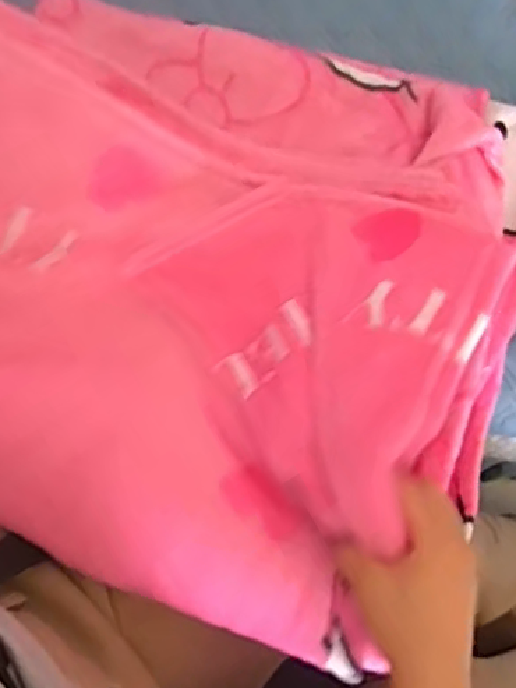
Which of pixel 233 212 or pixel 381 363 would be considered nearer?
pixel 381 363

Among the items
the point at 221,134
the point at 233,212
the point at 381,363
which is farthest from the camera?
the point at 221,134

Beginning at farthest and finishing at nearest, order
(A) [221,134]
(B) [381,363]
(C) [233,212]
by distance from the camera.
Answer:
(A) [221,134] → (C) [233,212] → (B) [381,363]

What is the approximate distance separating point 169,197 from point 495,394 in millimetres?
337

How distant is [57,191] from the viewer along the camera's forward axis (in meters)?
0.56

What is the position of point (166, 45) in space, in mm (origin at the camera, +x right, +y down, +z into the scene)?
(-89, -293, 747)

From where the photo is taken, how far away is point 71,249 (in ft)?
1.86

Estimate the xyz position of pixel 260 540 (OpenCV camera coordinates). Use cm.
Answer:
(0.1, 12.4, 51.6)

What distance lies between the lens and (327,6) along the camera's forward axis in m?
0.83

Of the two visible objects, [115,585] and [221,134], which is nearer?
[115,585]

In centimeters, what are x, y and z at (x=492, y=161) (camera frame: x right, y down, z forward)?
(22.1, -17.3, 72.7)

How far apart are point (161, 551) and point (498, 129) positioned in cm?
51.1

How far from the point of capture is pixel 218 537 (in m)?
0.52

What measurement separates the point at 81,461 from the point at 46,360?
74mm

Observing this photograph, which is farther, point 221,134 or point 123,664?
point 221,134

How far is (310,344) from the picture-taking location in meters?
0.54

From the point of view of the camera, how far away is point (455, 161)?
0.70 metres

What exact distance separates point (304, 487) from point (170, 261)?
7.95 inches

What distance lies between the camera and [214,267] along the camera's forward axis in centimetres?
60.0

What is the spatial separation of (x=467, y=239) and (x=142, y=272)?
0.794 feet

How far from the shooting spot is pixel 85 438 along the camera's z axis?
0.53 m

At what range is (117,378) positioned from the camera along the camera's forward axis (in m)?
0.56

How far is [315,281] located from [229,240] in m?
0.08
